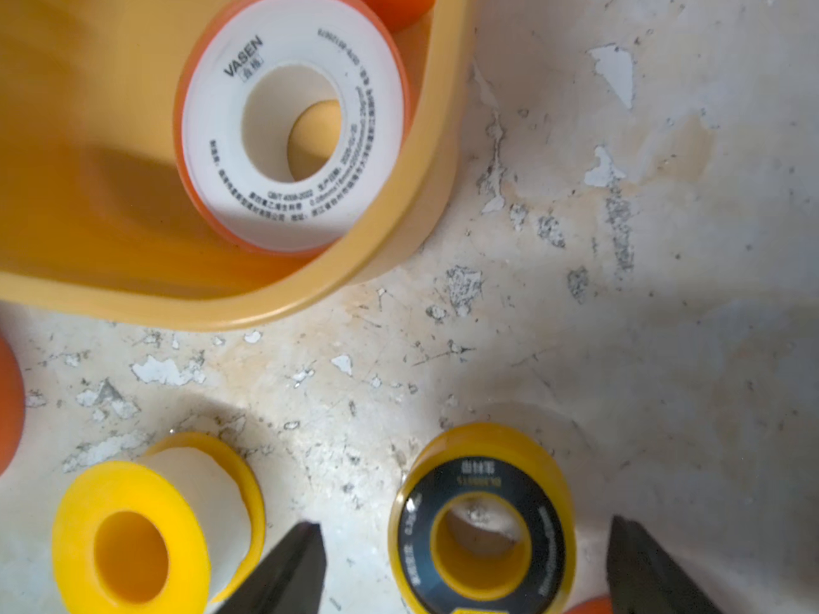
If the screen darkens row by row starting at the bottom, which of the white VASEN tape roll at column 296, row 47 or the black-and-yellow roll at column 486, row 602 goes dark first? the black-and-yellow roll
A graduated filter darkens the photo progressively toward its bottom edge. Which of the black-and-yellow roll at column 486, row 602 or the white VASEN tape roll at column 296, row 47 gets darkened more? the black-and-yellow roll
